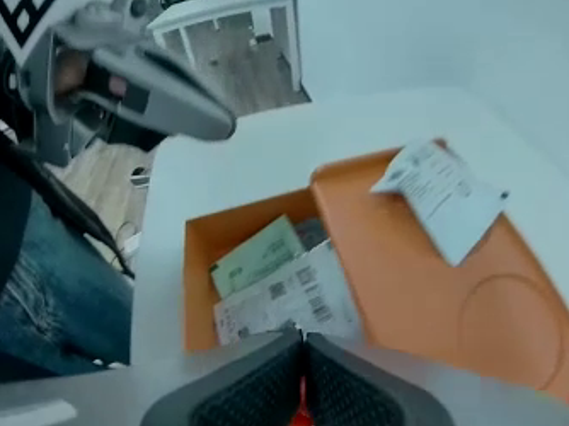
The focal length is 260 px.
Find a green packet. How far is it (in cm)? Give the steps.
Position in the image: (273, 244)
Endpoints: (215, 283), (296, 232)
Size in pixels = sqrt((296 - 215)^2 + (283 - 232)^2) = 96 px
Physical size: about 9.0 cm
Depth = focal length * physical size / size in pixels = 260 * 9.0 / 96 = 24.4 cm
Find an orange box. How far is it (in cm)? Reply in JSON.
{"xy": [493, 314], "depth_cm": 13.7}
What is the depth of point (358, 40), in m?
0.872
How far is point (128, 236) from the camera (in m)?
1.266
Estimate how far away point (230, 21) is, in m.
3.545
